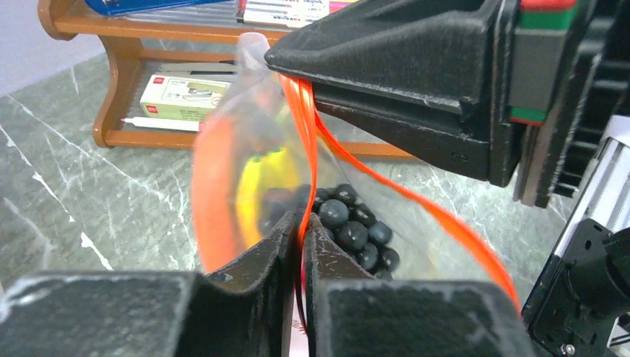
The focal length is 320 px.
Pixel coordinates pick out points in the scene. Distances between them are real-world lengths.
distance between point (102, 236) and point (541, 129):
429 mm
proximity winner point (293, 256) vs point (217, 23):
point (293, 256)
distance camera to point (394, 82):
89 mm
point (394, 82) / point (293, 256) distance:
63 mm
point (357, 49) to point (610, 324) straight line:
468 mm
lens-to-point (357, 49) distance:
91 mm
depth of point (610, 324):
362 mm
viewer distance to point (102, 236):
371 mm
